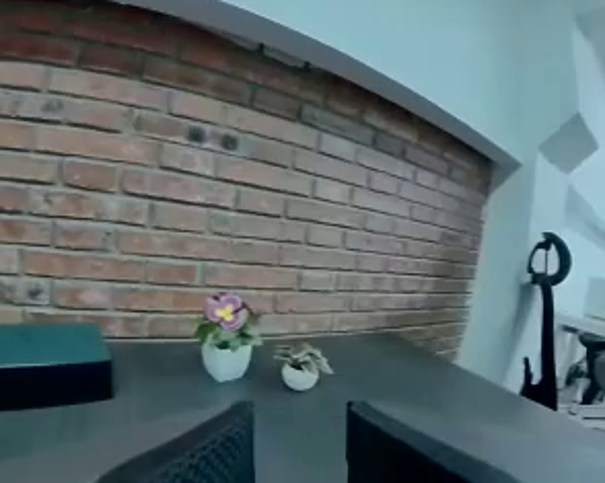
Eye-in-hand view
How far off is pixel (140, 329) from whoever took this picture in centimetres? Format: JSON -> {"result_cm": 58.1}
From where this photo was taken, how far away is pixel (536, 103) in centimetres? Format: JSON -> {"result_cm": 96.9}
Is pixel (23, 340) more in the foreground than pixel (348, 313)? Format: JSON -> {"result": true}
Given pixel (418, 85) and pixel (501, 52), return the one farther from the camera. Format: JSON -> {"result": "pixel (501, 52)"}
